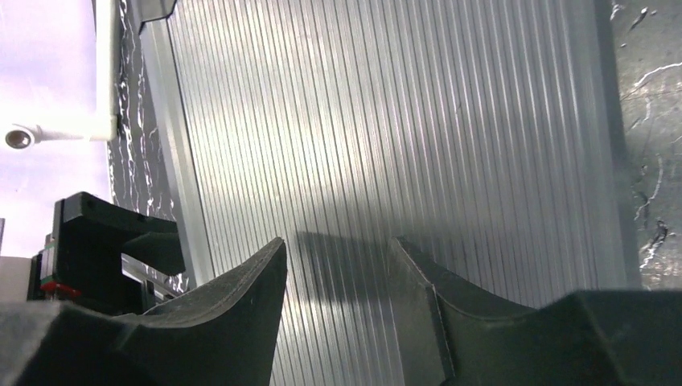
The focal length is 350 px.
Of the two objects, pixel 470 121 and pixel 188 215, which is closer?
pixel 470 121

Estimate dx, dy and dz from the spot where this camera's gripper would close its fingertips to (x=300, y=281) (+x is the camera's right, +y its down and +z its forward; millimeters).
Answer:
(-18, 21, 15)

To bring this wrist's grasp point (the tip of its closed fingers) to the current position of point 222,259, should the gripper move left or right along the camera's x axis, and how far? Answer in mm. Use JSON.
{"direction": "left", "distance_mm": 61}

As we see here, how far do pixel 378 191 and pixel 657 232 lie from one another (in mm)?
182

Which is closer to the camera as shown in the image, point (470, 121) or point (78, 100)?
point (470, 121)

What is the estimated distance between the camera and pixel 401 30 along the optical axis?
133mm

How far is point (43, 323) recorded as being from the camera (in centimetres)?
3.2

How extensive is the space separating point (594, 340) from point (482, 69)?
11.1 centimetres

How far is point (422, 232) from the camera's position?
0.454 feet

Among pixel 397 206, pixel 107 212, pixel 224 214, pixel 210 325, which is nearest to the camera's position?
pixel 210 325

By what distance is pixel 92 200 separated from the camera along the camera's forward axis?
0.725 feet

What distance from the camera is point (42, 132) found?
0.54 meters

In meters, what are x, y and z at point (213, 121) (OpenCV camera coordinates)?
(-0.065, -0.038, 0.177)

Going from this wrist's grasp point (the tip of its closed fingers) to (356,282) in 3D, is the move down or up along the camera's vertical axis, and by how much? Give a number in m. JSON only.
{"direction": "down", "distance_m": 0.019}

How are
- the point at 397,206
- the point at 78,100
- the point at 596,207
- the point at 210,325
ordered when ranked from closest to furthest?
the point at 210,325 → the point at 596,207 → the point at 397,206 → the point at 78,100

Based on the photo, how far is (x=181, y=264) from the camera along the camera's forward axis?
0.902 ft

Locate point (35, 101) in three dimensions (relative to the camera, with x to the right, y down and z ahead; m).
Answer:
(-0.577, -0.179, 0.650)

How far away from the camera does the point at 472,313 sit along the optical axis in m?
0.06

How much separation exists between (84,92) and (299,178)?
0.78m

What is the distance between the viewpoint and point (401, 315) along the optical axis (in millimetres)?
115

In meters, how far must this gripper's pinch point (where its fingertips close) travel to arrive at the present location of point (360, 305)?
0.03

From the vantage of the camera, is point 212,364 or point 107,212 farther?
point 107,212

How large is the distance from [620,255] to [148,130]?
621 millimetres

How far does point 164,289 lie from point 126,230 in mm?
444

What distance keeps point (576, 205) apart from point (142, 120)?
2.042ft

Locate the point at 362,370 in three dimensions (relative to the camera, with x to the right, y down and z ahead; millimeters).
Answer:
(10, 80, 160)

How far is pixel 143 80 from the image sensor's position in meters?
0.55
